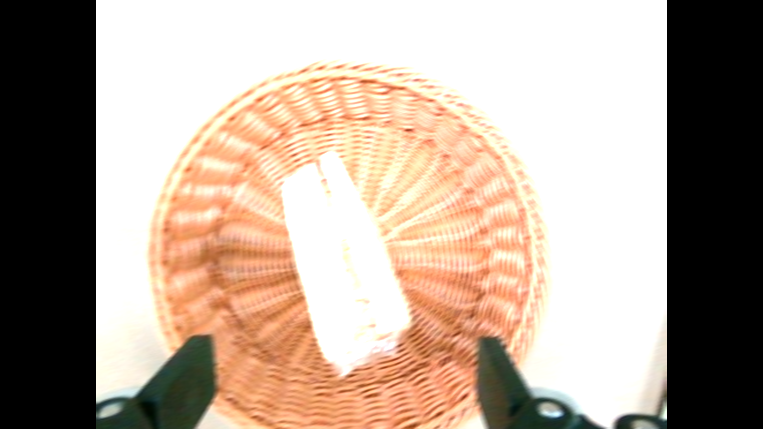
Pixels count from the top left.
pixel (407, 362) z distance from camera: 14 inches.
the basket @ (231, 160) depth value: 14 inches.
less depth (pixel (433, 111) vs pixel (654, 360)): Pixel (433, 111).
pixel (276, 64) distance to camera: 14 inches.
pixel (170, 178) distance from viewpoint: 12 inches.
